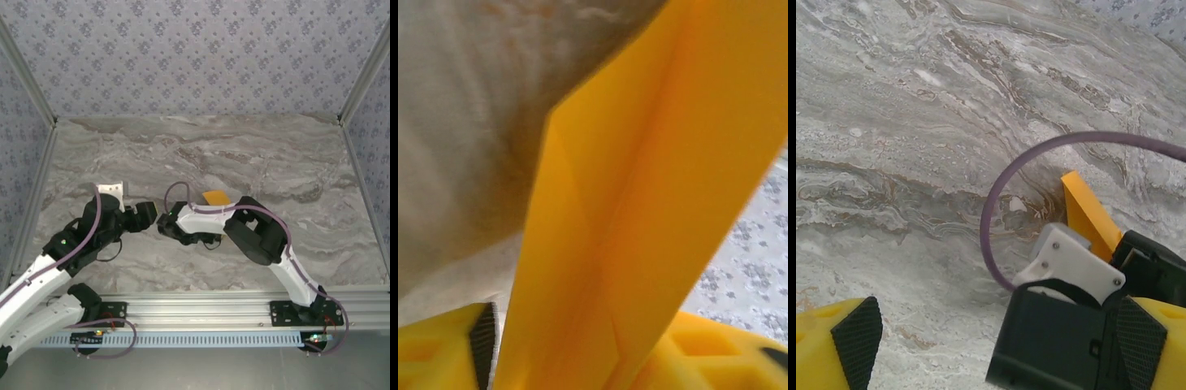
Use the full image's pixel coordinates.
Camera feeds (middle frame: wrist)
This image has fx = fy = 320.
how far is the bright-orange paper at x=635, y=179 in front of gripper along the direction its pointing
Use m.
Approx. 0.007m.
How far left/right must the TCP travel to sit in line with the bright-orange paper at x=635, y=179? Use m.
Around 0.020m right.
